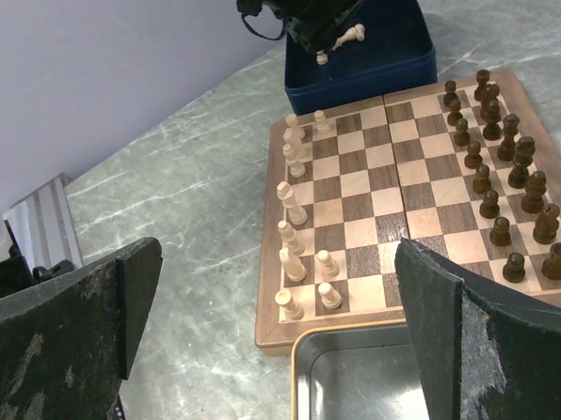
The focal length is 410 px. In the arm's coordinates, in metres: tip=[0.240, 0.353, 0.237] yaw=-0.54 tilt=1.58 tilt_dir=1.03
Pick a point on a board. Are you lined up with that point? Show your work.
Board: pixel (383, 191)
Going straight down, the gripper lands at: (374, 407)
Offset right in the picture ≈ 0.039 m
Offset up in the picture ≈ 0.186 m
Picture right, in the arm's axes = (cos(yaw), sin(yaw)) = (cos(-0.54), sin(-0.54)) = (0.858, -0.514)
Picture up, in the arm's axes = (-sin(yaw), cos(yaw)) = (0.514, 0.858)
Move = offset right * picture right + offset up * picture up = 0.039 * (0.858, -0.514) + 0.186 * (0.514, 0.858) = (0.129, 0.140) m
New position = tip + move = (0.240, 0.353) + (0.129, 0.140) = (0.369, 0.493) m
Length of the move = sqrt(0.129^2 + 0.140^2) = 0.190 m
Lined up (within 0.02 m)? 0.190 >= 0.02, so no
